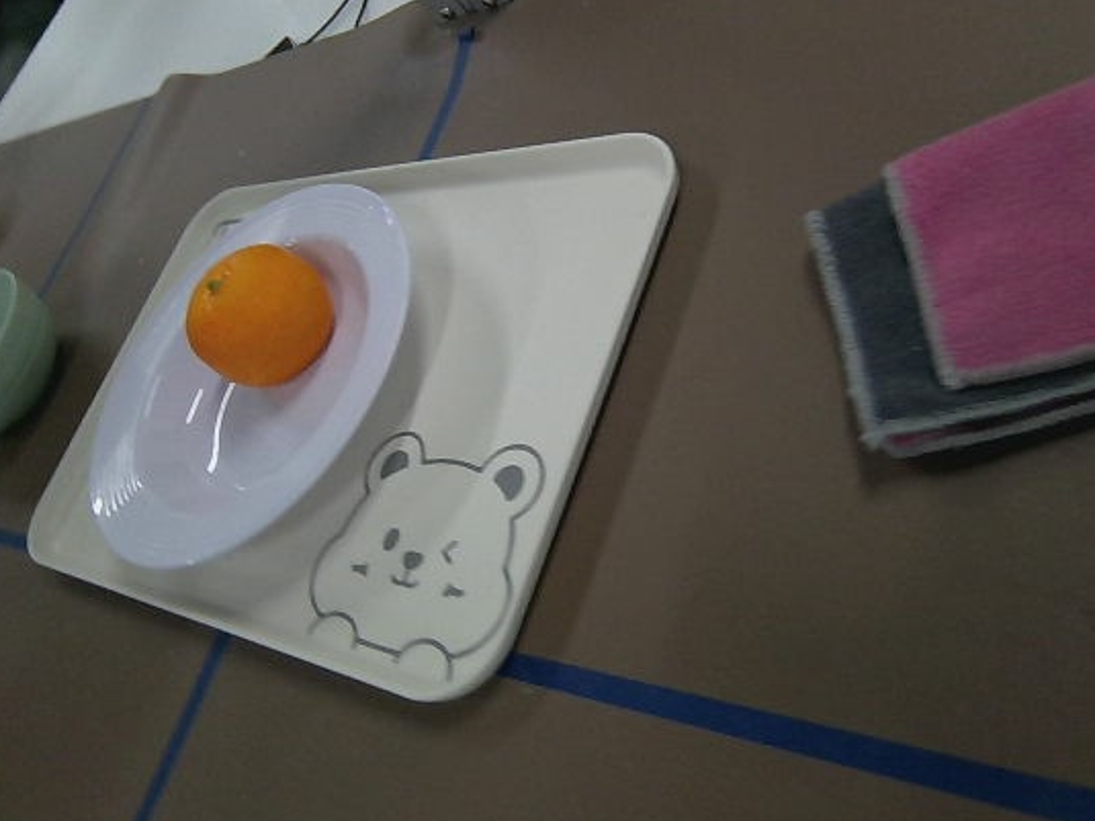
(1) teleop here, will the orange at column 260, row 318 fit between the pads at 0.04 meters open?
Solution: nope
